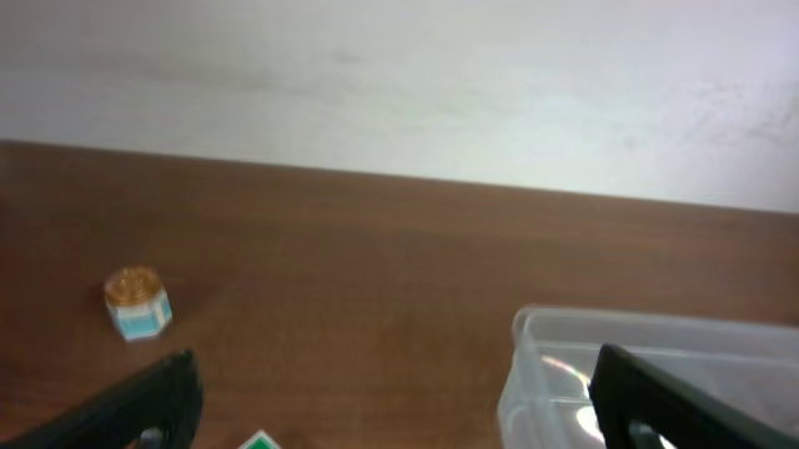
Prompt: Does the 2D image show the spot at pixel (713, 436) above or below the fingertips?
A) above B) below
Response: B

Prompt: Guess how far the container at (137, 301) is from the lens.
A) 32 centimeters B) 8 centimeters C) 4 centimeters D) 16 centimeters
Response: A

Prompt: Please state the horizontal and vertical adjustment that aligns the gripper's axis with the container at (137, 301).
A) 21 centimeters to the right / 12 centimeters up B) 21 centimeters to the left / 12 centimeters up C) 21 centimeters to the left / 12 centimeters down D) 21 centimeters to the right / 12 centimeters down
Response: C

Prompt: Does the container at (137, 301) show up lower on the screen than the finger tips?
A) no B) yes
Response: A

